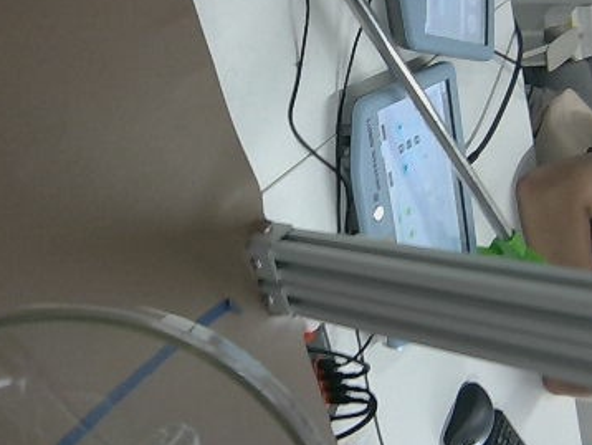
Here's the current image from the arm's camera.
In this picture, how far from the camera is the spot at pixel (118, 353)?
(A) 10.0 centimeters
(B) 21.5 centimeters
B

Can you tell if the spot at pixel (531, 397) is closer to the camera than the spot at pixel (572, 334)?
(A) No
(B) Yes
A

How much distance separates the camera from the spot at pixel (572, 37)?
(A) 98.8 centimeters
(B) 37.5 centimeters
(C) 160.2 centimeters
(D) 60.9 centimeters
C

